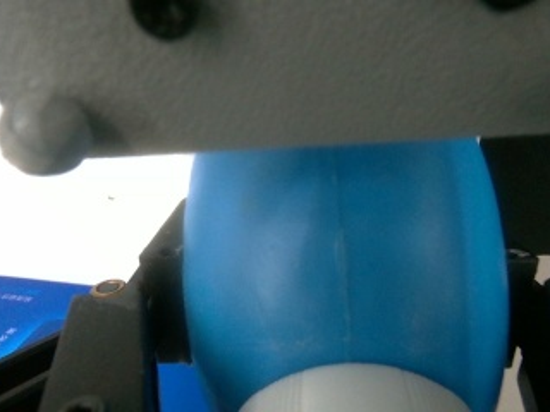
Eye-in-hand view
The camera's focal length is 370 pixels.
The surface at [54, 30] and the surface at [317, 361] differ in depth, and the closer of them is the surface at [54, 30].
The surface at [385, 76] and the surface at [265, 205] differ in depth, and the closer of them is the surface at [385, 76].
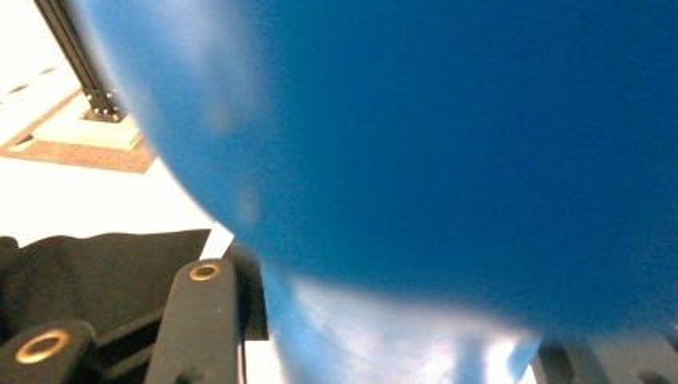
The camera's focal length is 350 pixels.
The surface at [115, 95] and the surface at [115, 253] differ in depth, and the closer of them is the surface at [115, 253].
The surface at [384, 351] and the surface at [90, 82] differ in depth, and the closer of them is the surface at [384, 351].
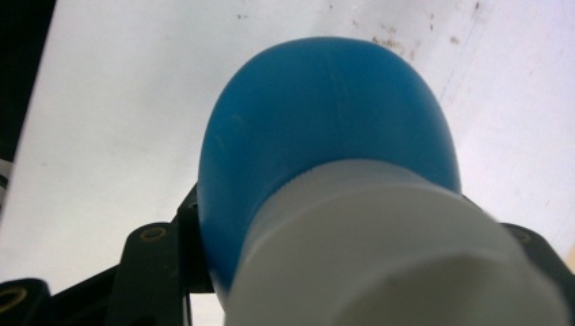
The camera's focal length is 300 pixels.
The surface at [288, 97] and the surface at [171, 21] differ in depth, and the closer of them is the surface at [288, 97].
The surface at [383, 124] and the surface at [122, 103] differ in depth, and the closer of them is the surface at [383, 124].
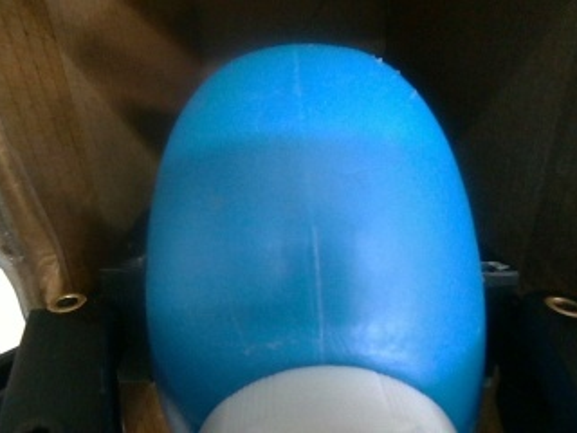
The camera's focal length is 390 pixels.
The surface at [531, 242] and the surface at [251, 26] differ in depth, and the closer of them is the surface at [531, 242].
